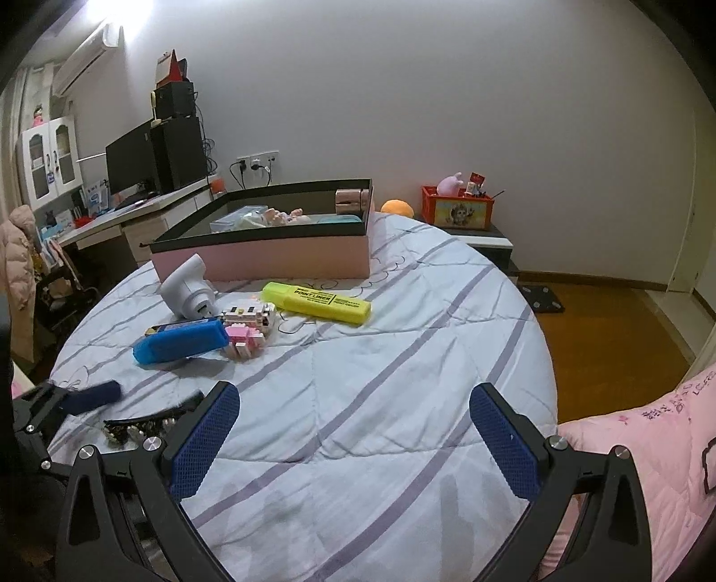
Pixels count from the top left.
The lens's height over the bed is 13.7 centimetres.
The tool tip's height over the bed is 3.2 centimetres.
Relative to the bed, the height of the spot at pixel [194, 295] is 2.7 centimetres.
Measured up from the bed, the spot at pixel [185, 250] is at 4.4 centimetres.
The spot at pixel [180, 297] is 2.8 centimetres above the bed.
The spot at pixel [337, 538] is 0.0 centimetres above the bed.
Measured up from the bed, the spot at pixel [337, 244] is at 3.5 centimetres.
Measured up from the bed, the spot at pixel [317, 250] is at 3.0 centimetres.
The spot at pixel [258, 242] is 4.4 centimetres above the bed.
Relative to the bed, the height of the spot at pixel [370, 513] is 0.0 centimetres.
